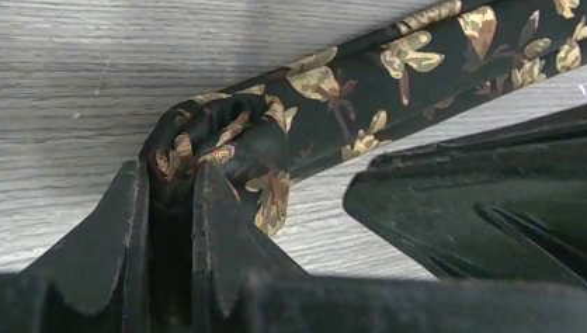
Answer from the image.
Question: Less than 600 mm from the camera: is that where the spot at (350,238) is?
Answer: yes

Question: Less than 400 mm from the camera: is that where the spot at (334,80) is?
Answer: yes

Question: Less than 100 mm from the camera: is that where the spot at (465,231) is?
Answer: no

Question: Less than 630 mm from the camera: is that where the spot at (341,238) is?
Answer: yes

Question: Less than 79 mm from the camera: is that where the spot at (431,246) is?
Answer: no

